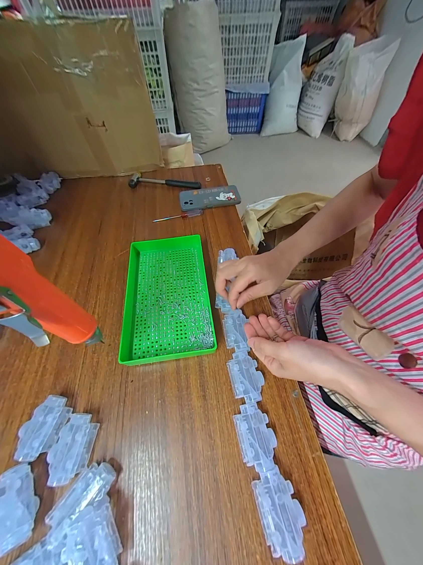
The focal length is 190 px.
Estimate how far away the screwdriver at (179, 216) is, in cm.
50.8
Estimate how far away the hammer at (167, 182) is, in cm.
57.8
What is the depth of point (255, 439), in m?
0.24
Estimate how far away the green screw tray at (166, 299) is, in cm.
36.9
